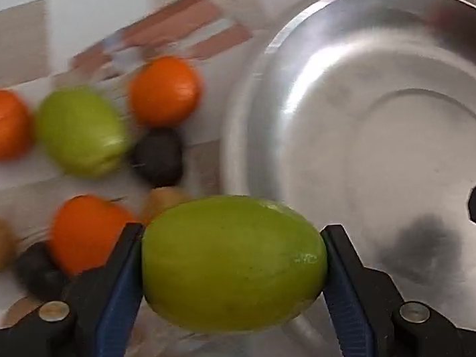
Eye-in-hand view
[INFO] gripper opening for the orange at (163, 92) (cm): 3.5
[INFO] width of the dark fruit at (156, 159) (cm): 2.5
[INFO] farther object (the steel bowl at (383, 98) | the green fruit at (227, 264)): steel bowl
[INFO] camera depth of the orange at (163, 92) (cm): 18.2
[INFO] the dark fruit at (156, 159) depth from viewpoint (cm): 18.0
